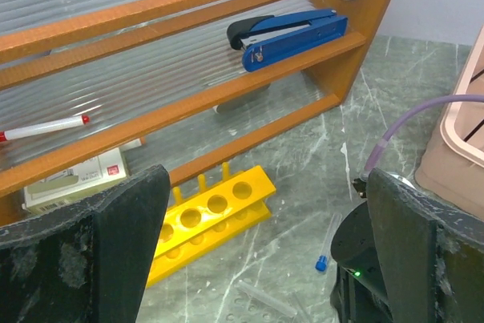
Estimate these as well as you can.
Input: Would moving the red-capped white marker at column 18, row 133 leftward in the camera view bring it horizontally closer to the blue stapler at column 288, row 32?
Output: no
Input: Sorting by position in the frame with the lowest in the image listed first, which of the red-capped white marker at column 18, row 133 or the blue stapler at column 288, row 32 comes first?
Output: the red-capped white marker
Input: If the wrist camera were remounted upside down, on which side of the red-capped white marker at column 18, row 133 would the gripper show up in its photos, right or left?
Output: left
